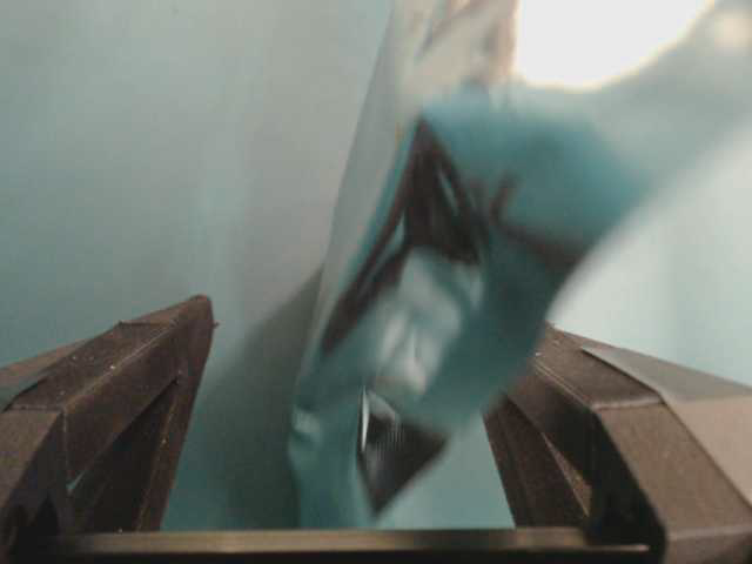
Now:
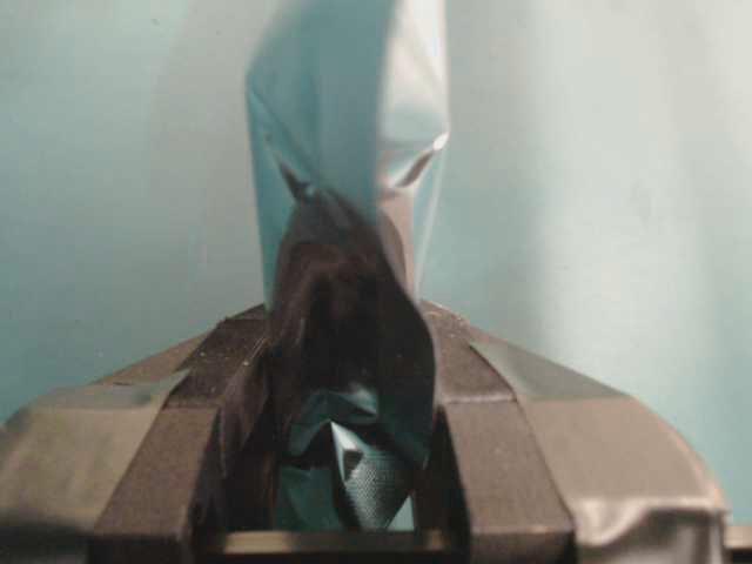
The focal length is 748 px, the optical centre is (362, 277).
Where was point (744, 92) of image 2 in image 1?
[717, 195]
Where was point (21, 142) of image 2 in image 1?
[68, 181]
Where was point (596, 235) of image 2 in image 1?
[582, 312]
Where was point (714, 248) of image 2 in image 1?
[686, 332]
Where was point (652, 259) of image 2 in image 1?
[631, 337]
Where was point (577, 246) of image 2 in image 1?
[565, 320]
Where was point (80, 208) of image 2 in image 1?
[119, 246]
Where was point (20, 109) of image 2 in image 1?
[68, 150]
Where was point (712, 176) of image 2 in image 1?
[686, 268]
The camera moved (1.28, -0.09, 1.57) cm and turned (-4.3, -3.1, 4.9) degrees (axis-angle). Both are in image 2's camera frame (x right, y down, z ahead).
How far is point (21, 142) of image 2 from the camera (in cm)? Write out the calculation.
In image 1: (68, 181)
Lens distortion: small
Corrected for the turn = (68, 181) rotated by (4.3, 3.1, -4.9) degrees = (101, 150)
Shift in x = 101 - 21 = 80 px
Pixels from centre = 101 - 362 = -261 px
Depth = (focal length * move right - pixels from centre * move ahead) / shift = (748 * 1.28 - (-261) * 1.57) / 80 = (957.44 - (-409.77)) / 80 = 1367.21 / 80 = 17.1 cm
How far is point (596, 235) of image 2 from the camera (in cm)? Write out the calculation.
In image 1: (582, 312)
Lens distortion: small
Corrected for the turn = (582, 312) rotated by (4.3, 3.1, -4.9) degrees = (627, 235)
Shift in x = 627 - 596 = 31 px
Pixels from centre = 627 - 362 = 265 px
Depth = (focal length * move right - pixels from centre * move ahead) / shift = (748 * 1.28 - 265 * 1.57) / 31 = (957.44 - 416.05) / 31 = 541.39 / 31 = 17.5 cm
